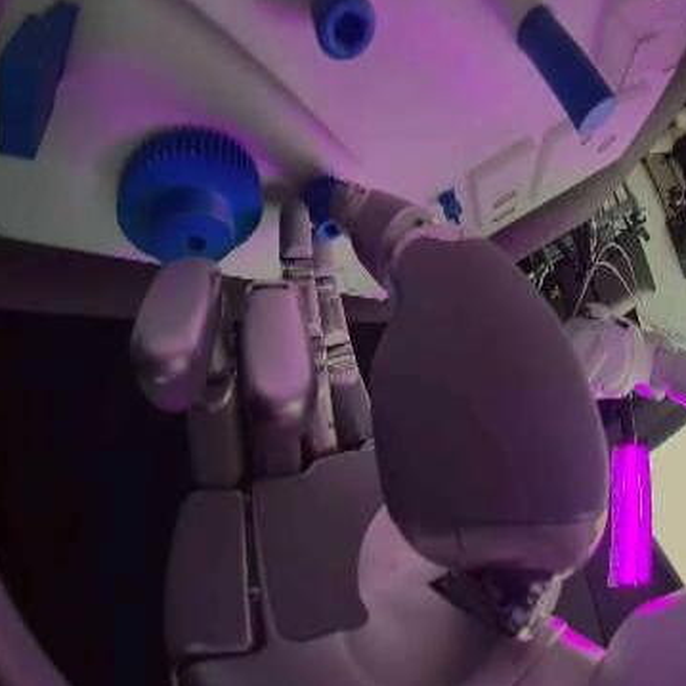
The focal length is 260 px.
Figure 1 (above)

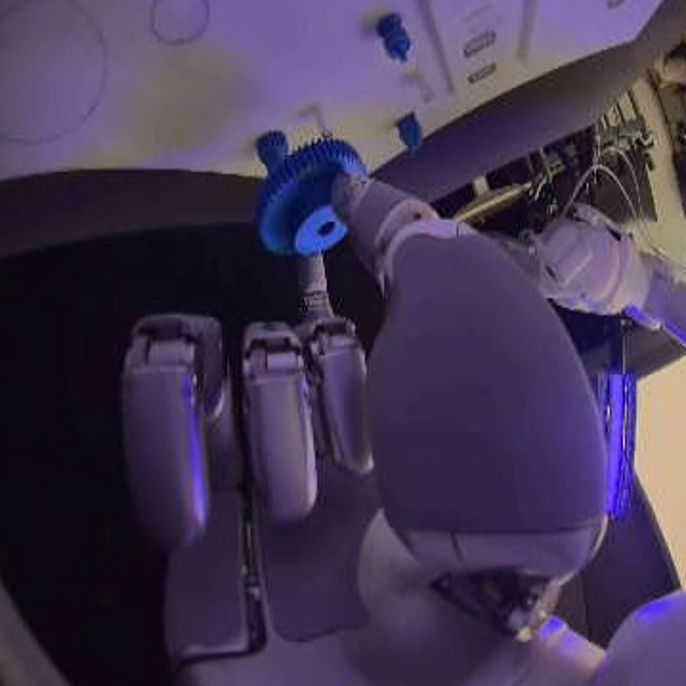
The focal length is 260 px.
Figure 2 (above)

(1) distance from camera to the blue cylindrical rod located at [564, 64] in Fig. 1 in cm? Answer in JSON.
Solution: {"value_cm": 3.7}
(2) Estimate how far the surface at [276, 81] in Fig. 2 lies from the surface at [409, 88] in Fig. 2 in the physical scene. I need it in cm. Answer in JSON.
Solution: {"value_cm": 10.6}
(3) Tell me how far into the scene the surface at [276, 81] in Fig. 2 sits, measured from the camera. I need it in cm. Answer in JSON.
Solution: {"value_cm": 10.9}
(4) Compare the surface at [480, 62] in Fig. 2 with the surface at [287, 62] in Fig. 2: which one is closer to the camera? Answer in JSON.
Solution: {"value": "surface at [287, 62] in Fig. 2"}
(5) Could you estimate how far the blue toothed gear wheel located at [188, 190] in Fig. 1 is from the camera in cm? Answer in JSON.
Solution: {"value_cm": 7.7}
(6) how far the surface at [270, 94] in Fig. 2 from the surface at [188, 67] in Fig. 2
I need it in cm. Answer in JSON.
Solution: {"value_cm": 5.2}
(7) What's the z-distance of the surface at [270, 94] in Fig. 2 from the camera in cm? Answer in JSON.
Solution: {"value_cm": 11.7}
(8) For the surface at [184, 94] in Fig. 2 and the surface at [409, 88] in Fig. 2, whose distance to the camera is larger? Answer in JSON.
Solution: {"value": "surface at [409, 88] in Fig. 2"}
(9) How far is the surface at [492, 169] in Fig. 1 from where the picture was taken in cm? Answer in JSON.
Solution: {"value_cm": 13.7}
